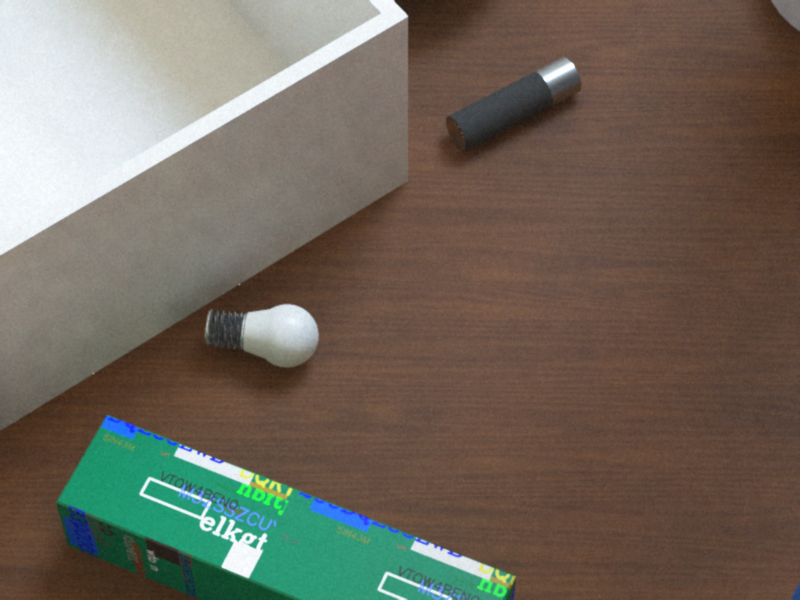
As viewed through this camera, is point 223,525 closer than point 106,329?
Yes

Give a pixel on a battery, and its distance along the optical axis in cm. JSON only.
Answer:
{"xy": [513, 104], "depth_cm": 108.5}

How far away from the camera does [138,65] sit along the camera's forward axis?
1.115 m

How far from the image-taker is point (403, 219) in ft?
3.515

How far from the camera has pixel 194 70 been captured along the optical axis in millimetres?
1114

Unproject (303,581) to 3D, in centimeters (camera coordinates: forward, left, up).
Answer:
(93.0, 3.8, -11.2)

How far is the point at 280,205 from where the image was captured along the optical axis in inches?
40.41

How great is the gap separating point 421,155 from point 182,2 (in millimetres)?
146

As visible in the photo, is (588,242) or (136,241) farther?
(588,242)

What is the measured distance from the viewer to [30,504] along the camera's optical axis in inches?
39.14

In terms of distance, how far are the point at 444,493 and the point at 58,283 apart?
7.33 inches

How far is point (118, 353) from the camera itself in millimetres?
1030

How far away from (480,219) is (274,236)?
0.321 ft

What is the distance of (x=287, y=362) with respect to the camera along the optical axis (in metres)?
1.015

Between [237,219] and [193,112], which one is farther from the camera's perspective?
[193,112]

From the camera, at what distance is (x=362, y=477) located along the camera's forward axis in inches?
39.39

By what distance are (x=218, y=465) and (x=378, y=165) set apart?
17.4cm

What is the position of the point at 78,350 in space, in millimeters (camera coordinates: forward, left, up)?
(1006, 139, -22)
